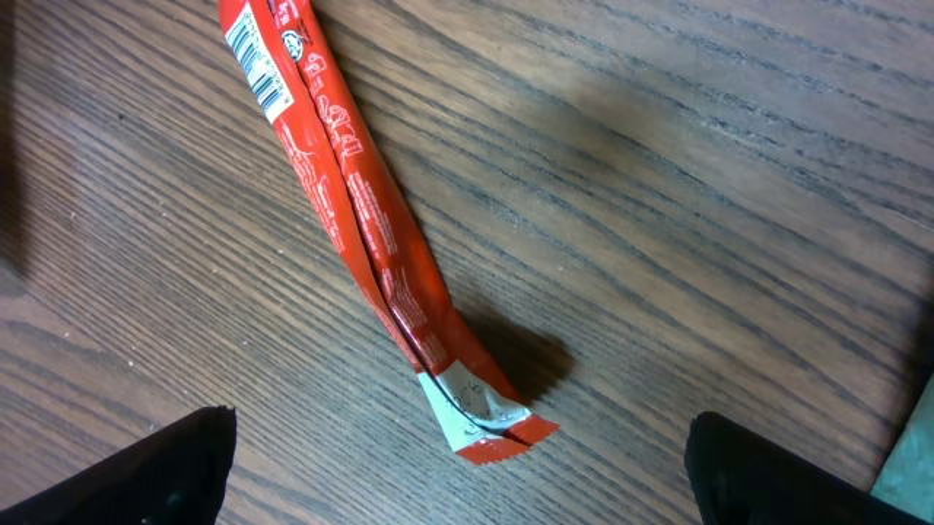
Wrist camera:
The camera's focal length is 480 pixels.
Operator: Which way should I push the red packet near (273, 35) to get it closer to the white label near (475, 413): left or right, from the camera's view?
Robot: Right
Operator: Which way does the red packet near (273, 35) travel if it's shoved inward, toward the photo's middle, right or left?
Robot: Right
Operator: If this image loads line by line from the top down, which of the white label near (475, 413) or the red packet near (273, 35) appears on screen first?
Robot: The red packet
